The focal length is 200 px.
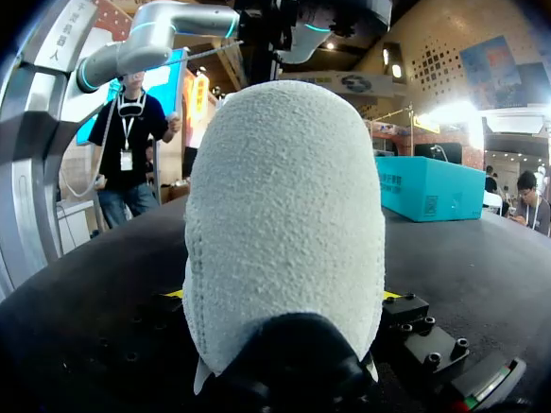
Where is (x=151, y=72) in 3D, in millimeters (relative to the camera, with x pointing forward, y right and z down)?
(1073, -988, -1064)

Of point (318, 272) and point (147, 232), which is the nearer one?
point (318, 272)

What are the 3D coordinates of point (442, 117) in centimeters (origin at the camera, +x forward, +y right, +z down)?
(371.8, 469.9, -259.9)

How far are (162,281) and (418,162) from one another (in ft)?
1.583

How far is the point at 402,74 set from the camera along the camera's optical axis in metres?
4.232

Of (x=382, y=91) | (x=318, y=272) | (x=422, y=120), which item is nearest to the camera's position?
(x=318, y=272)

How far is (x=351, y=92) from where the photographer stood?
17.410 ft

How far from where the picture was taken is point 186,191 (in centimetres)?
181.4

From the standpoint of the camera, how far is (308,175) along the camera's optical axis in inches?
2.01

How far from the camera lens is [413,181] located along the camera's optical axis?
35.8cm

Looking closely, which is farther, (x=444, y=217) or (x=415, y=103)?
(x=415, y=103)

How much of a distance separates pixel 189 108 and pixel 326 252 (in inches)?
199.59

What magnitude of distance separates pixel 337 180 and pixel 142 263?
245mm

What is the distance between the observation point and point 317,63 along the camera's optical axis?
5.260 metres

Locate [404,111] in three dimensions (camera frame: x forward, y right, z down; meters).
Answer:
(4.387, 3.707, -2.820)

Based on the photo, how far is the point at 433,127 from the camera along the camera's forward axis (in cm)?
400.0

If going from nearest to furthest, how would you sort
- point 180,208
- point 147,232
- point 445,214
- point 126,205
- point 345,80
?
point 147,232 < point 445,214 < point 180,208 < point 126,205 < point 345,80

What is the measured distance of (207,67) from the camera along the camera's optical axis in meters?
4.321

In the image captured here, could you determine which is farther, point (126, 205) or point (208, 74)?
point (208, 74)

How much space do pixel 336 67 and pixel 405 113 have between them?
272.7cm

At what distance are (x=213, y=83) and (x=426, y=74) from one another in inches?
252.66

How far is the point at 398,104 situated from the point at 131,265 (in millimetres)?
6716

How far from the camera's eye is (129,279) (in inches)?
6.34
